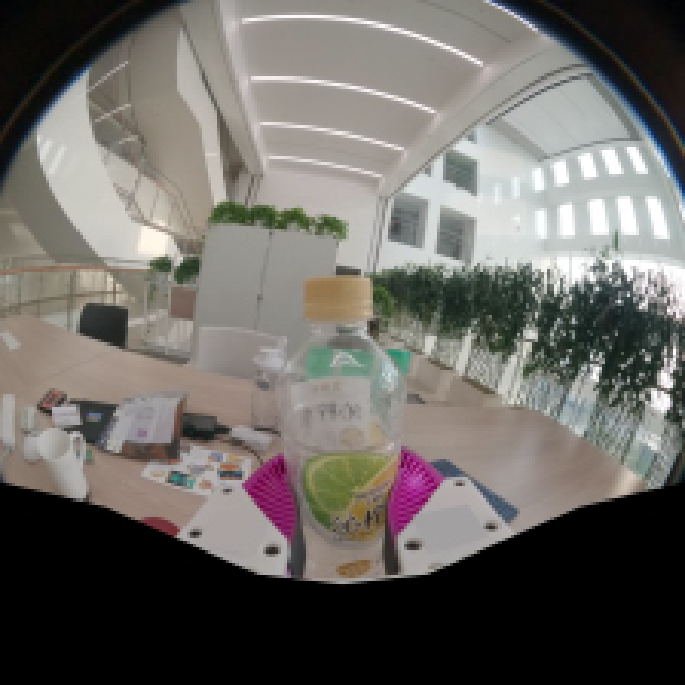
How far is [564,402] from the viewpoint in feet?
5.77

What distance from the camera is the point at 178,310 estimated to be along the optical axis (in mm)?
2836

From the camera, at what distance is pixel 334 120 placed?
4.79 m

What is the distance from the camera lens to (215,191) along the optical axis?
5.63 meters

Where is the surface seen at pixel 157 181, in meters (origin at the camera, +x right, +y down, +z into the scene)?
(-3.680, -3.165, 3.565)

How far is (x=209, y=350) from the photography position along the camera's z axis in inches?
40.32

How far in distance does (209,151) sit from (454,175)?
6.09 metres

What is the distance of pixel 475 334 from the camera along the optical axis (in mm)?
3119

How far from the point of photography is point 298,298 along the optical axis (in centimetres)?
294.6

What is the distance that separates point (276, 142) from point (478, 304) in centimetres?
675.7

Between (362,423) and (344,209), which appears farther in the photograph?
(344,209)

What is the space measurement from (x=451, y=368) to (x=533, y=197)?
11.617ft

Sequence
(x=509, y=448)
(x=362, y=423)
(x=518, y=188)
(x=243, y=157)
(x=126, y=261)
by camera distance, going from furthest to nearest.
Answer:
(x=243, y=157) → (x=518, y=188) → (x=126, y=261) → (x=509, y=448) → (x=362, y=423)

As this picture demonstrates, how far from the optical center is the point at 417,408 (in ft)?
3.24

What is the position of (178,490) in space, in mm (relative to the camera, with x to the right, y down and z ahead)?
(-284, 260, 341)

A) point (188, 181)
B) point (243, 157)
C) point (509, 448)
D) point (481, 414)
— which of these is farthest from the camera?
point (243, 157)

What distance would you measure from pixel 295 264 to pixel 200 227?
4.78 m

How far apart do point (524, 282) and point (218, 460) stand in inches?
120.07

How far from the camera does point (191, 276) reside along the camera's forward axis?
2.89 m

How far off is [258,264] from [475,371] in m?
2.94

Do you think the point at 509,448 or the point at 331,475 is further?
the point at 509,448

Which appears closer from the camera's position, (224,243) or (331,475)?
(331,475)

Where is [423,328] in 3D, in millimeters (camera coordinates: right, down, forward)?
(1375, -210, 4406)
